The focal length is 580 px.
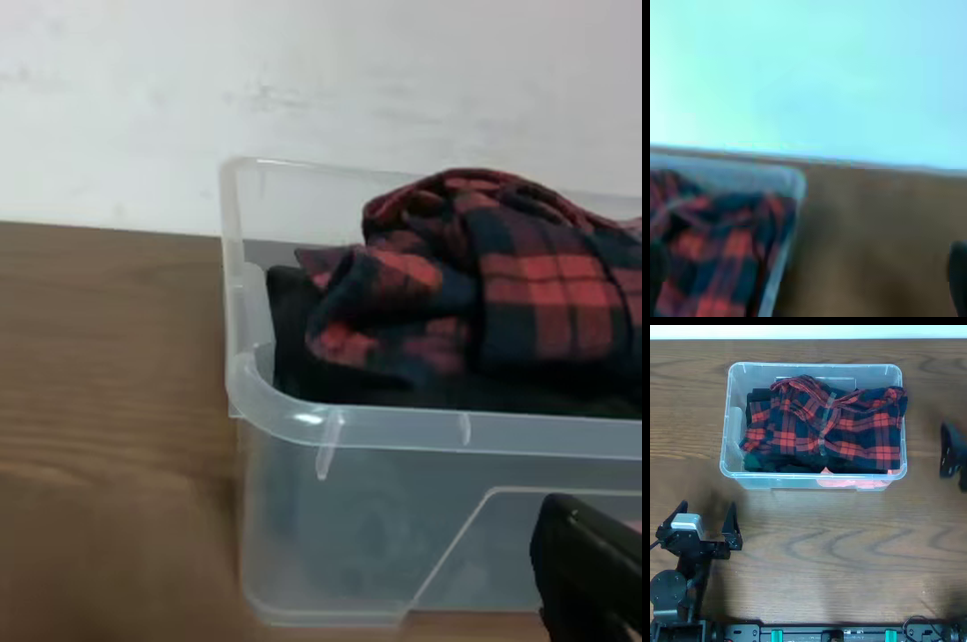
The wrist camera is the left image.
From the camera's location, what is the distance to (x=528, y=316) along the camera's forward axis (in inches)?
9.52

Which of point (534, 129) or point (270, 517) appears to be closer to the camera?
point (270, 517)

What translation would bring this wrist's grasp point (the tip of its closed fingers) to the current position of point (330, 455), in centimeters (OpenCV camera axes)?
(1.6, 1.1, 10.2)

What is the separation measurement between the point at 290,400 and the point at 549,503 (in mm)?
106

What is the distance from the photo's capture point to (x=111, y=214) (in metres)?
0.57

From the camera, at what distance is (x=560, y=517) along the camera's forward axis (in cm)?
8.7

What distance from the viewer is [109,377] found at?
1.243 feet

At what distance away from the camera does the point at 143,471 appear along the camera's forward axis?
0.32 m

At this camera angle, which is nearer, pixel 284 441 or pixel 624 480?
pixel 284 441

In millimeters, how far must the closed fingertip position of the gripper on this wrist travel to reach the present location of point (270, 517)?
136

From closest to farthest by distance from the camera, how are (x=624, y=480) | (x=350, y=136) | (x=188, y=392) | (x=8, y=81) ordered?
(x=624, y=480), (x=188, y=392), (x=8, y=81), (x=350, y=136)

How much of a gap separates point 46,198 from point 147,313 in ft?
0.67

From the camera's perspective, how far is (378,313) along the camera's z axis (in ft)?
0.82

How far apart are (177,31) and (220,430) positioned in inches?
14.58

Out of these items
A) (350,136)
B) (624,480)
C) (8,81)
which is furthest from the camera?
(350,136)

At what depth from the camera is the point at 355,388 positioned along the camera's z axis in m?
0.24

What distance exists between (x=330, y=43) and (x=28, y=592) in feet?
1.65

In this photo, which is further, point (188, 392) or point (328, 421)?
point (188, 392)

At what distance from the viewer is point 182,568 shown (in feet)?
0.89

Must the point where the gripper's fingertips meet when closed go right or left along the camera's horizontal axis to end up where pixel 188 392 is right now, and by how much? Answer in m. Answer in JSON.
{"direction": "left", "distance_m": 0.077}

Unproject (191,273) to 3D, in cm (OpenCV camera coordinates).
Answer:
(-12.1, -4.4, 52.8)

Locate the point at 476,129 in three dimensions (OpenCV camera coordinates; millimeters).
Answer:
(155, -194, 611)

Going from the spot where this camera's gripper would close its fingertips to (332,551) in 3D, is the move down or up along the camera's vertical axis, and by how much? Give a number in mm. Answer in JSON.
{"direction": "down", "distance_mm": 59}

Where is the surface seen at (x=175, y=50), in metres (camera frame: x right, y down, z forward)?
(-0.134, -0.247, 0.516)

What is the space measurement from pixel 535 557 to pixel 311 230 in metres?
0.35

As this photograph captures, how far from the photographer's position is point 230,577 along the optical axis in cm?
27.2

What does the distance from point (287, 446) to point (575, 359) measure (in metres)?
0.12
